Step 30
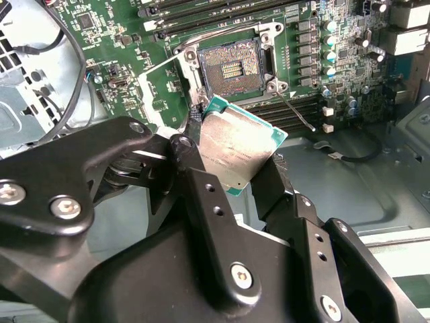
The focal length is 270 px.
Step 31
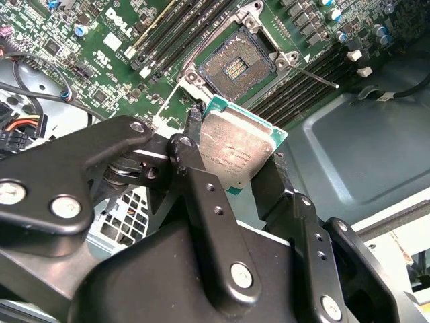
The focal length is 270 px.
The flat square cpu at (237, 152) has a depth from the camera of 144 millimetres.
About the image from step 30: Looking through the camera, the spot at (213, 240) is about 70 millimetres away.
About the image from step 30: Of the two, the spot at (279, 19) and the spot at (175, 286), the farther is the spot at (279, 19).
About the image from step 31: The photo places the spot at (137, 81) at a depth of 264 millimetres.
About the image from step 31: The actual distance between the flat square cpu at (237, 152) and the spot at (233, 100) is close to 140 millimetres.
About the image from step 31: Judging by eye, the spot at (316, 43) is 241 millimetres from the camera.
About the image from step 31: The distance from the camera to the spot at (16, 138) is 206 millimetres.
